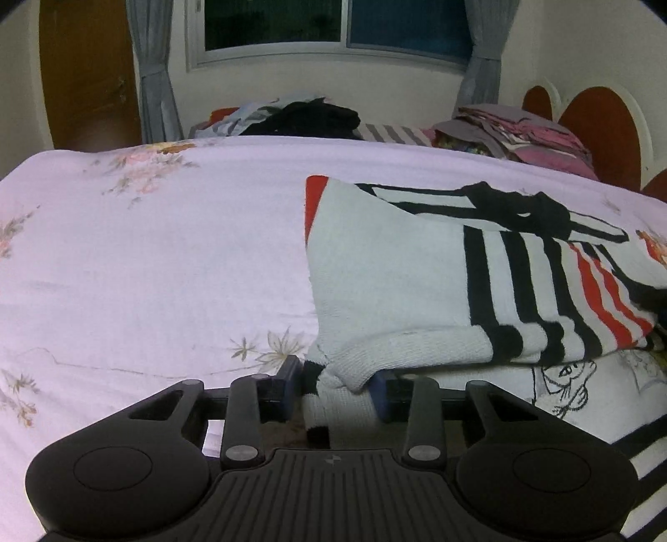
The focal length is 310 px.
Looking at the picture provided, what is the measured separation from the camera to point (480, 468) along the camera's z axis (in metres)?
0.052

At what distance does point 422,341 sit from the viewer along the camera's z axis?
152 millimetres

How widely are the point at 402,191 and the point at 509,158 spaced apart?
82.5 centimetres

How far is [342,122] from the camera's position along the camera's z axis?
1116 mm

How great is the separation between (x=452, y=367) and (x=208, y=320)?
0.146m

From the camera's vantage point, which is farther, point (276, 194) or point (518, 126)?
point (518, 126)

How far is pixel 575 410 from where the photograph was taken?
5.33 inches

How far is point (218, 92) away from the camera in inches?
54.92

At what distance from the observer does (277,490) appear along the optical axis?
0.163 feet

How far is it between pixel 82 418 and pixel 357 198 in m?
0.251

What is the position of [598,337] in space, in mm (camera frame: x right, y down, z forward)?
(185, 33, 159)

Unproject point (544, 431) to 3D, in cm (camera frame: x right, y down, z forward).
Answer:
(5.3, 3.6, 6.0)

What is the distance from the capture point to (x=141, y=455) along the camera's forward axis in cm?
5.3

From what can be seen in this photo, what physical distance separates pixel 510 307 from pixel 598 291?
4.09 inches

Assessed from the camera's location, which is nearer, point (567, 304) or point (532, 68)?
point (567, 304)

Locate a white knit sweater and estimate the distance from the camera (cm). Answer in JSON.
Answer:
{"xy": [396, 271], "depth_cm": 20.7}

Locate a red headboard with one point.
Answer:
[600, 121]

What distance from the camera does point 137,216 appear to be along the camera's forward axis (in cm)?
26.2

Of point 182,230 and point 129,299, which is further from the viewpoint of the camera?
point 182,230

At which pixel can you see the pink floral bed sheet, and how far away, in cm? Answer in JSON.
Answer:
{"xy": [146, 249], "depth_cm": 22.7}

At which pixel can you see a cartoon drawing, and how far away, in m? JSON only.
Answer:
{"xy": [575, 383], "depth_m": 0.149}
